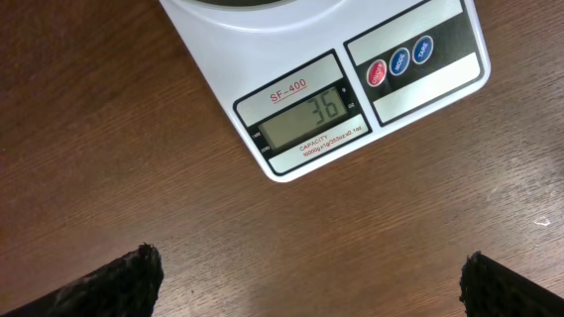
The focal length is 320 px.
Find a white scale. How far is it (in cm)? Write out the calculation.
Pixel: (331, 63)
Endpoints: (206, 79), (487, 79)
Span in the image = 487 - 206 = 281 px
Physical span ≈ 16.6 cm
Depth = focal length · physical span / span in the image = 320 · 16.6 / 281 = 18.9 cm
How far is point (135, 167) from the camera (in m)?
0.23
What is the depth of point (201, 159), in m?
0.22
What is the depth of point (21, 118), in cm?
21.7
